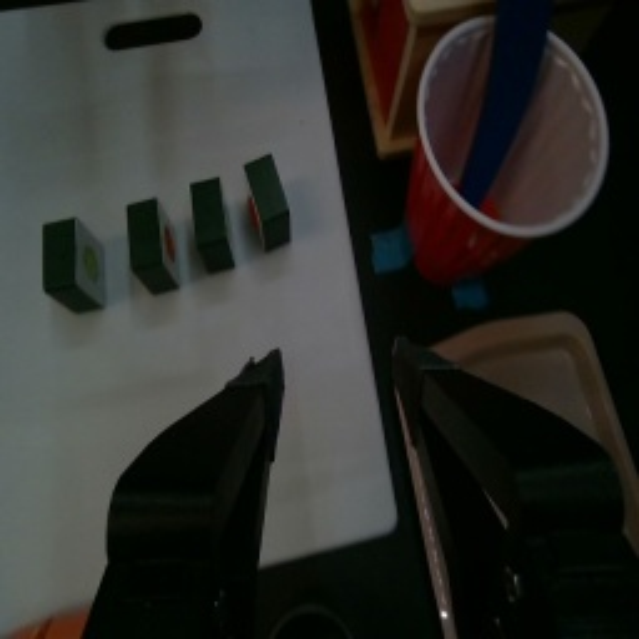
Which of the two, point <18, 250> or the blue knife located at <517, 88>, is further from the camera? Point <18, 250>.
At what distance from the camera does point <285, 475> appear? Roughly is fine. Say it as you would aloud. Two hundred fifty-nine millimetres.
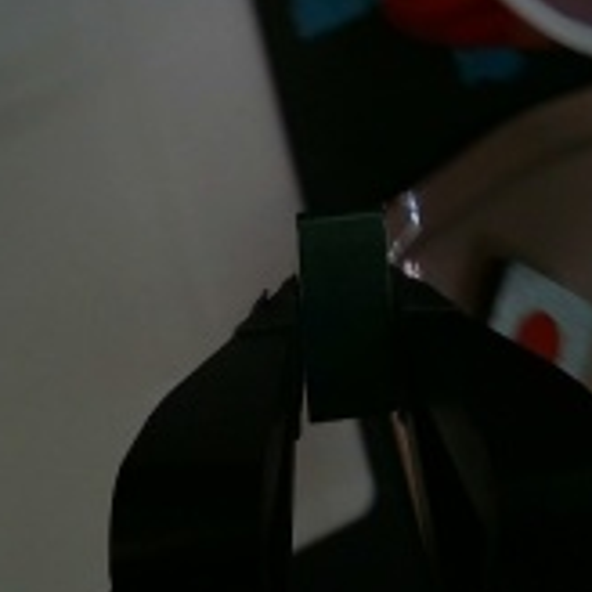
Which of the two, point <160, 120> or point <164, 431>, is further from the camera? Point <160, 120>.
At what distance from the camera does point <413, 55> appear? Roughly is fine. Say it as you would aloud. Two hundred three millimetres.
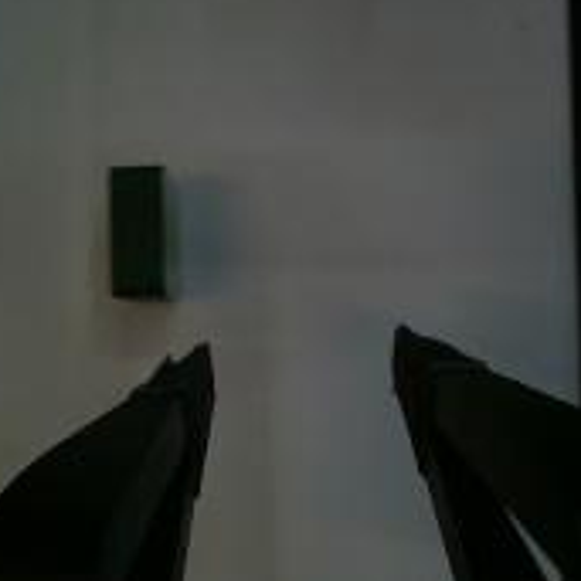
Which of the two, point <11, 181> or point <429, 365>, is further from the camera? Point <11, 181>.
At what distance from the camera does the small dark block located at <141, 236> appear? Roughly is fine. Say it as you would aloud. Two hundred millimetres.
